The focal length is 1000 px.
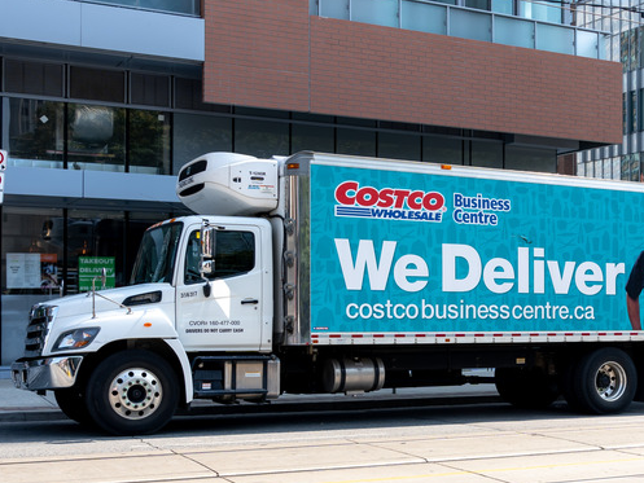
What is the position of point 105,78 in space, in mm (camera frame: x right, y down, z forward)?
(-4542, -3433, 21139)

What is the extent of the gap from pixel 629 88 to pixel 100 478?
54725 mm

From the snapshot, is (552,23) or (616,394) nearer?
(616,394)

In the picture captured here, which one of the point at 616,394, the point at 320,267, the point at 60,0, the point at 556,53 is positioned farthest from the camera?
the point at 556,53

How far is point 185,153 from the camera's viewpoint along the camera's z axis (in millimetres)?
21698

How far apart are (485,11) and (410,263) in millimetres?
12061

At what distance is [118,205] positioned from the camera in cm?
2076

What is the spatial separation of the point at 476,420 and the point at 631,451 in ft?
12.2

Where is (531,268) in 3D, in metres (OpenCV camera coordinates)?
(2.99, 0.39, 14.07)

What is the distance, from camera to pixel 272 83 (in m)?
20.7

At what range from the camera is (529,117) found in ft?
76.1

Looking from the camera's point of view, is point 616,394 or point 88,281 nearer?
point 616,394

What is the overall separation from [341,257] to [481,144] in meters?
12.5

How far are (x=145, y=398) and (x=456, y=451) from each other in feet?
12.6

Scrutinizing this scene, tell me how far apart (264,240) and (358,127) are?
35.2 ft

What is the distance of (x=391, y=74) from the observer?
71.3ft

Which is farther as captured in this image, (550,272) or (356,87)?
(356,87)

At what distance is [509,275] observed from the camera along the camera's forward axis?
13910 mm

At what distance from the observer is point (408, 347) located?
13.7 m

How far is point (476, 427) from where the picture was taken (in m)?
13.1

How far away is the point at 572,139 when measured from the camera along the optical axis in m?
23.9

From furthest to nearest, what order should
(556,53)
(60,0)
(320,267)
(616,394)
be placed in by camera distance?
(556,53) > (60,0) > (616,394) > (320,267)

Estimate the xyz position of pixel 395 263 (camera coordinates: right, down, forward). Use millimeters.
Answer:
(980, 292, 13166)
